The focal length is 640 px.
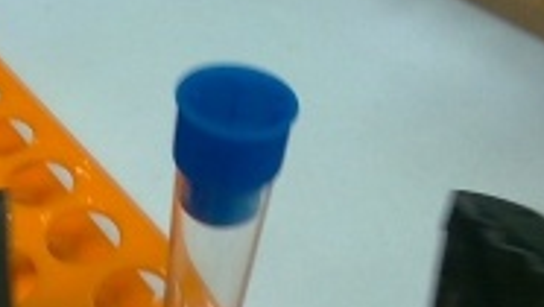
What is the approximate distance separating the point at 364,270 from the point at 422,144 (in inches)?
3.16

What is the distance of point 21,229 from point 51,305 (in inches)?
0.97

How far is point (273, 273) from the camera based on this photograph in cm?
21.3

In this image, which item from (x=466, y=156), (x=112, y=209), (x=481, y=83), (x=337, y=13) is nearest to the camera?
(x=112, y=209)

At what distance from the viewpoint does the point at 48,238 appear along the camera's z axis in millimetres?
146

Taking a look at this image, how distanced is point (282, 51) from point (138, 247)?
0.190 meters

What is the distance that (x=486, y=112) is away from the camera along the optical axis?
307 millimetres

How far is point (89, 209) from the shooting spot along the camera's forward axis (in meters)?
0.156

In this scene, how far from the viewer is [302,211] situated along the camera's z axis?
23.8 centimetres

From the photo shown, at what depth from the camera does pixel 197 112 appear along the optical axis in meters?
0.086

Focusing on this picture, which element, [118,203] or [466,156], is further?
[466,156]

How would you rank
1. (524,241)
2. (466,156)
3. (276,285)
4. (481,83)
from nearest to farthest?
(524,241) → (276,285) → (466,156) → (481,83)

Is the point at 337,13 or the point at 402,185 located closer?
the point at 402,185

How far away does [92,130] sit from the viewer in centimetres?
25.3

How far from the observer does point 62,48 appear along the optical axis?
0.295m

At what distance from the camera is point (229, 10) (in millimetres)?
345

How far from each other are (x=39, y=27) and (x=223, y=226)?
0.249 m

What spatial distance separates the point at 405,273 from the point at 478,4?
0.707 ft

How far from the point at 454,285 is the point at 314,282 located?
119 millimetres

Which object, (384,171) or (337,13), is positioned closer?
(384,171)

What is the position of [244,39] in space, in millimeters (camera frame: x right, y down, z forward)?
(-15, -56, 325)

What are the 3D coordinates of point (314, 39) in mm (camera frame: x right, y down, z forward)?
(20, -57, 335)

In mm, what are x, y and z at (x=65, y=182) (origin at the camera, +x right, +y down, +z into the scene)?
(-57, 8, 169)
